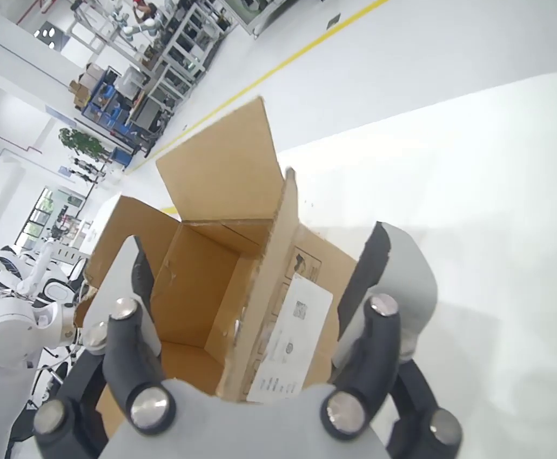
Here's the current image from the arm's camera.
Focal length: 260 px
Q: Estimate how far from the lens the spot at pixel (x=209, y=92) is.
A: 12.4 ft
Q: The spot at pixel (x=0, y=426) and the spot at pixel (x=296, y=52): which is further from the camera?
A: The spot at pixel (x=296, y=52)
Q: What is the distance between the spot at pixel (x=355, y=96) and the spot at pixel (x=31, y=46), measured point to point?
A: 22.0 ft
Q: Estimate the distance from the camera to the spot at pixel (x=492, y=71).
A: 3.3 ft
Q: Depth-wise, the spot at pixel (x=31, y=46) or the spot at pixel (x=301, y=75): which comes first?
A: The spot at pixel (x=301, y=75)
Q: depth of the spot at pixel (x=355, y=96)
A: 5.0 ft
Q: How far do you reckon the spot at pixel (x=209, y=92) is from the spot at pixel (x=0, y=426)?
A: 13.8 ft
